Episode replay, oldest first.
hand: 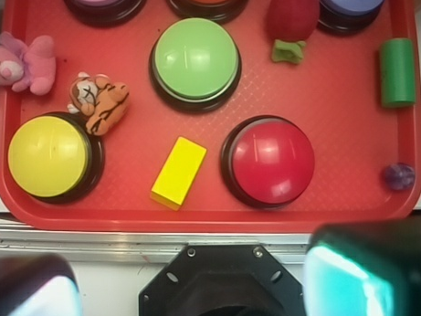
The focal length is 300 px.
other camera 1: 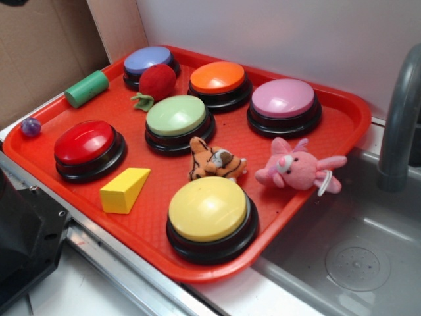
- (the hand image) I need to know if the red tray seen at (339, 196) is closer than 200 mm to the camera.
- no
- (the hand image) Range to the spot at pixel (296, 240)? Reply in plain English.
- The camera sees the spot at pixel (296, 240) at a depth of 302 mm.
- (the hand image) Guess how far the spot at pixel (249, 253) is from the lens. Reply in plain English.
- The camera sees the spot at pixel (249, 253) at a depth of 286 mm.
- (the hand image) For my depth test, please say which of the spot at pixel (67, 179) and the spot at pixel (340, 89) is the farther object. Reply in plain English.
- Of the spot at pixel (67, 179) and the spot at pixel (340, 89), the more distant from the viewpoint is the spot at pixel (340, 89).
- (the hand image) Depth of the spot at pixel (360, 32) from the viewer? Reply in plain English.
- The image puts the spot at pixel (360, 32) at a depth of 331 mm.
